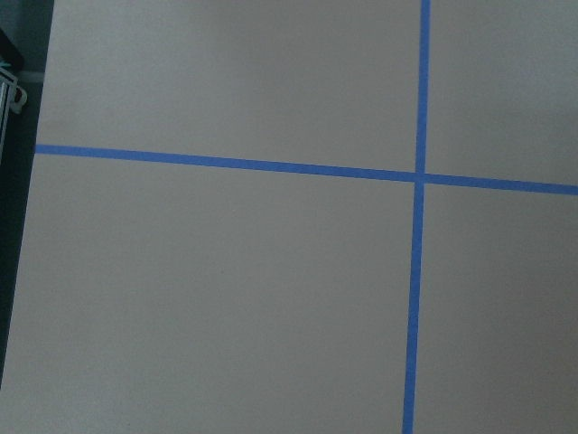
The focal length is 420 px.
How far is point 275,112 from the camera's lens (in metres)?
0.422

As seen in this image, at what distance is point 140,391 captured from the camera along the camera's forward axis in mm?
403

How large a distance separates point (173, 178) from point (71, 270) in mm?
135

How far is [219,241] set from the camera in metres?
0.414

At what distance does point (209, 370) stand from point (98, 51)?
1.115 feet

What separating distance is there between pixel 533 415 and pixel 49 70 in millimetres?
588

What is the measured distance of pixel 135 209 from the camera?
41.7cm

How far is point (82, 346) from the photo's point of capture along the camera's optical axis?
16.00 inches

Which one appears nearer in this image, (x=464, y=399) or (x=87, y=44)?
(x=464, y=399)

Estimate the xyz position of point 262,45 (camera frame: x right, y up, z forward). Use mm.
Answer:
(-27, 176, 427)

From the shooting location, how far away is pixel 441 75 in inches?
16.69

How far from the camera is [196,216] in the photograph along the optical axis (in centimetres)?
41.6

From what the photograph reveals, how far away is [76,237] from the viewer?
41.5 cm

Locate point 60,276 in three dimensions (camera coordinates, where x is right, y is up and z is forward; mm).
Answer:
(-225, -56, 411)

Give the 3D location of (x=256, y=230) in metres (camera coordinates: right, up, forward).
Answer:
(-0.033, -0.011, 0.414)

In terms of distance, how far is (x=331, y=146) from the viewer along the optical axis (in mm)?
419

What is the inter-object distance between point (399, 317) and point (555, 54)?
1.021ft

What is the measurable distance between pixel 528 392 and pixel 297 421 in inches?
8.80

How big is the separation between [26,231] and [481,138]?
18.21 inches
